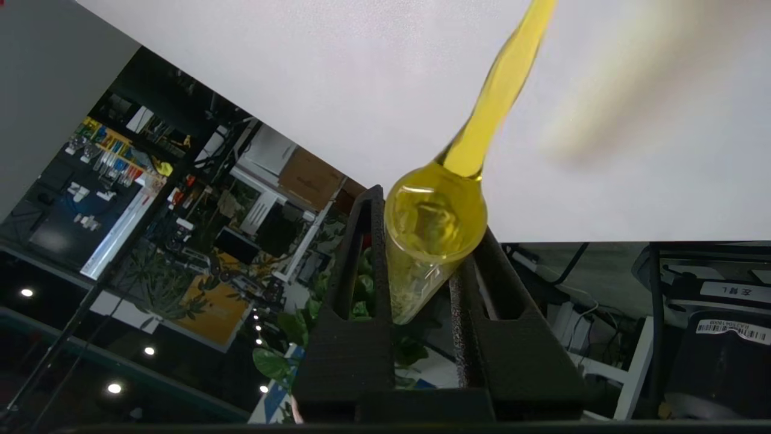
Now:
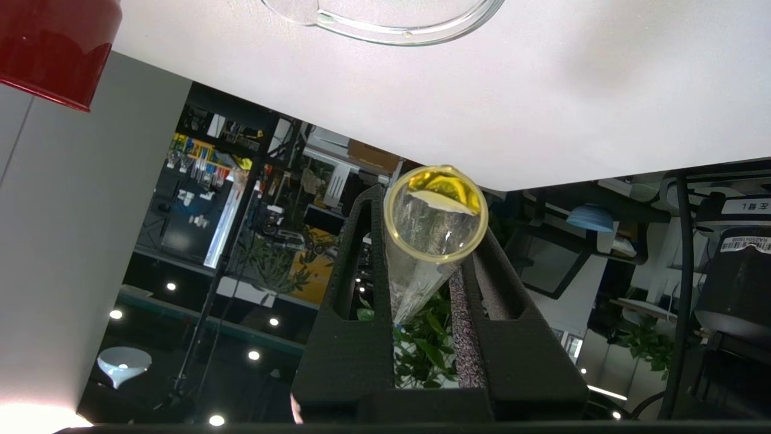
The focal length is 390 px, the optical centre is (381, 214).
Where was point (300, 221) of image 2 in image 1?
[209, 243]
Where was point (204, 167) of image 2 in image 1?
[112, 162]
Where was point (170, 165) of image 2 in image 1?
[69, 150]
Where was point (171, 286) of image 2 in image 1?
[27, 292]
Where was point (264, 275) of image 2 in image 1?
[152, 296]
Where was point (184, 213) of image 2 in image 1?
[70, 210]
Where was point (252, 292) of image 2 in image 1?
[134, 313]
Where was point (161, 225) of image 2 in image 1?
[35, 218]
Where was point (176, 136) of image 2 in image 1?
[87, 121]
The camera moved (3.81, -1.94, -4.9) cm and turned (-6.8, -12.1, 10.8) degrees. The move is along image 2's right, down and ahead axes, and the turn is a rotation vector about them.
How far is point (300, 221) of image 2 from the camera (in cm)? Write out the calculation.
In image 1: (209, 243)
Lens distortion: small
Without the rotation = (209, 243) rotated by (6.8, 12.1, -10.8) degrees = (304, 218)
Disparity in x = 304 - 300 = 4 px, too small to triangulate
Depth by eye: about 272.6 cm
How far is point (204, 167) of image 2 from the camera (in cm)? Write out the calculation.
In image 1: (112, 162)
Lens distortion: small
Without the rotation = (112, 162) rotated by (6.8, 12.1, -10.8) degrees = (208, 162)
Disparity in y = 162 - 167 = -5 px, too small to triangulate
Depth by eye: about 218.2 cm
